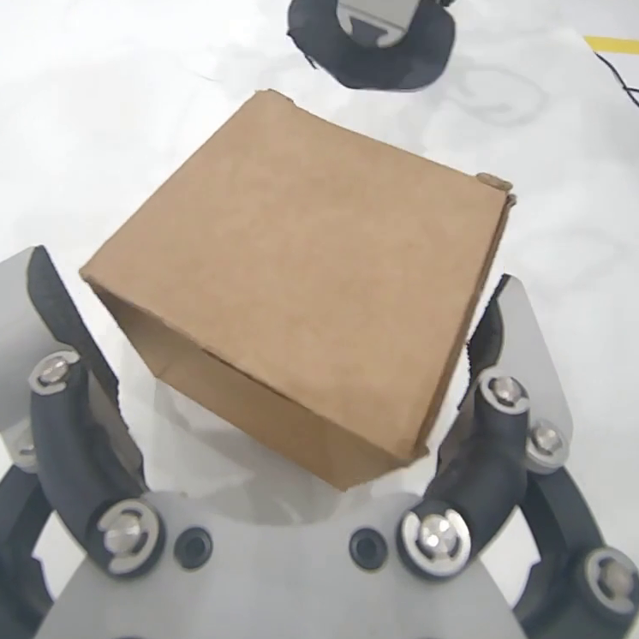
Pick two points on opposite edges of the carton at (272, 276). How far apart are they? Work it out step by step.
True span ~ 8.1 cm
Edges: (127, 220), (461, 350)
Span in the image = sqrt((461 - 127)**2 + (350 - 220)**2) = 358 px
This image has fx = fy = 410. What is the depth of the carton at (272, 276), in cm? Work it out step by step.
Depth = focal length * true span / span in the image = 410 * 8.1 / 358 = 9.3 cm
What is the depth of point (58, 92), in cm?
25.2
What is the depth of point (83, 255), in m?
0.190
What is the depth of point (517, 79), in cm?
28.9
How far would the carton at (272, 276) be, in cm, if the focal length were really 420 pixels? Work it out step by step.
Depth = focal length * true span / span in the image = 420 * 8.1 / 358 = 9.5 cm
